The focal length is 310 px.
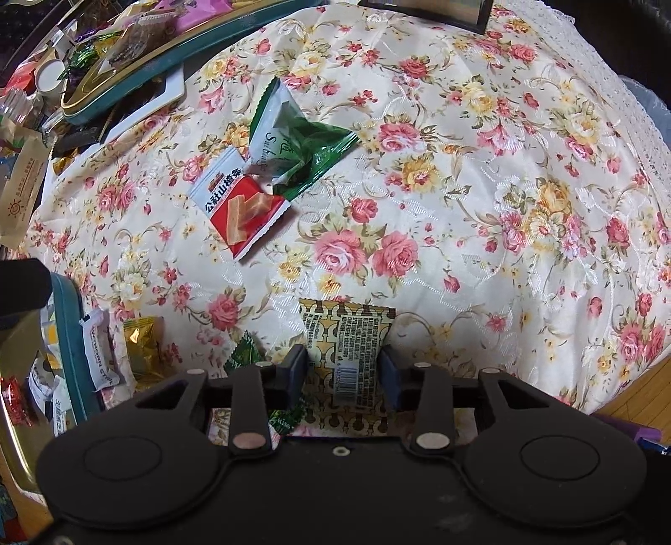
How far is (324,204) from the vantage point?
189 millimetres

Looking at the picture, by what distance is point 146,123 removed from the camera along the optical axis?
8.71 inches

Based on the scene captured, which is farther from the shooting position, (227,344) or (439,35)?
(439,35)

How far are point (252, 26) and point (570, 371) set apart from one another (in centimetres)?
37.4

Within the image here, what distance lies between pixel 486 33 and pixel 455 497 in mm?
333

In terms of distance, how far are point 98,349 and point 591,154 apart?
1.329ft

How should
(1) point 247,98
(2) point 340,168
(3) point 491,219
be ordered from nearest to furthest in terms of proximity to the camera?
(3) point 491,219
(2) point 340,168
(1) point 247,98

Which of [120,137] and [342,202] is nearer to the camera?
[342,202]

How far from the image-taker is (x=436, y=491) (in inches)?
1.68

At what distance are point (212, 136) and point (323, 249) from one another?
5.34 inches

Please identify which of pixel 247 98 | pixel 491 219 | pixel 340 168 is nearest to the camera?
pixel 491 219

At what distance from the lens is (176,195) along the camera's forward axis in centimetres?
20.9

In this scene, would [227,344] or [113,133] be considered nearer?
[227,344]

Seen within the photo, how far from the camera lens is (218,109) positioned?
0.716ft

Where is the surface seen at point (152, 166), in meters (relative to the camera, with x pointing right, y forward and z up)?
(-0.161, 0.218, 0.092)

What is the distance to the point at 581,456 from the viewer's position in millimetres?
41

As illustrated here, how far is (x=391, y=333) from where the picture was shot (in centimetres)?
16.9

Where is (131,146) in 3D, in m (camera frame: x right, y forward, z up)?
(-0.201, 0.229, 0.122)

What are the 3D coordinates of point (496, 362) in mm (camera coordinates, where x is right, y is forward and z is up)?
(83, 152, -48)

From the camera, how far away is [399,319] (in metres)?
0.171

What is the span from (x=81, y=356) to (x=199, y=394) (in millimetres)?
212

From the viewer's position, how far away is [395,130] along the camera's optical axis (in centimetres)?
19.4

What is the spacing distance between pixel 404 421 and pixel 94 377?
23.2 centimetres
